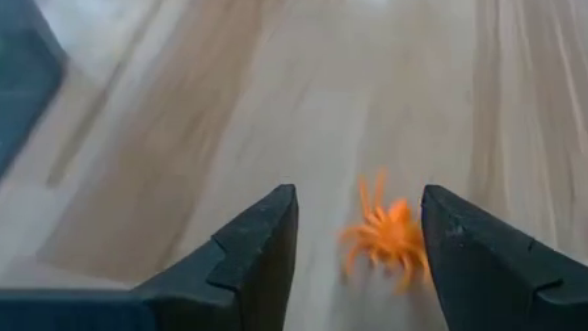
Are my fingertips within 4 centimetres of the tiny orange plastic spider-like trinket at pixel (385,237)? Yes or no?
yes
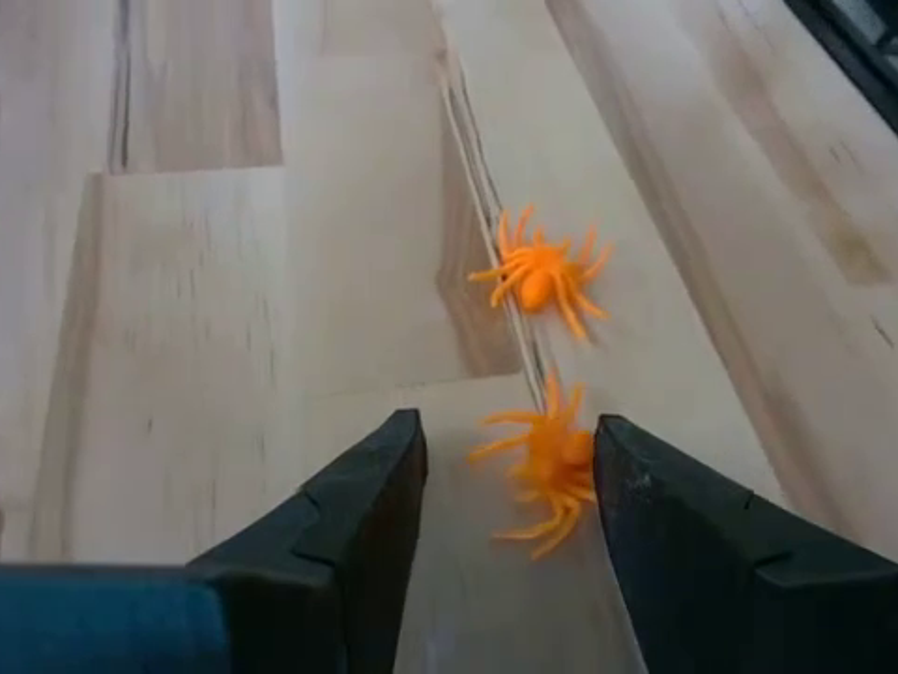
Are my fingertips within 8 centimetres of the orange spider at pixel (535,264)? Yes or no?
yes
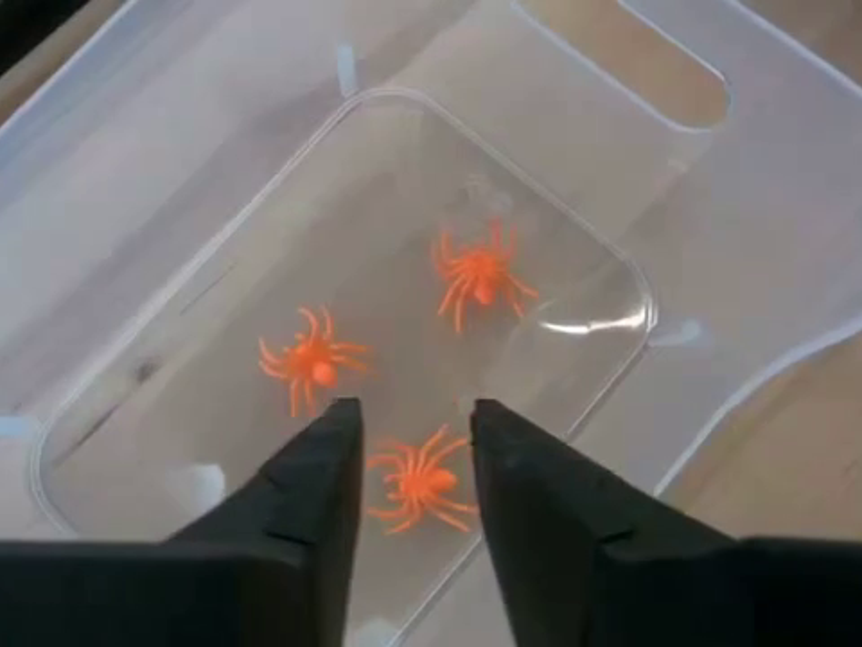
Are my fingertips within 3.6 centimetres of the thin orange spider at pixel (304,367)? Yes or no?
no
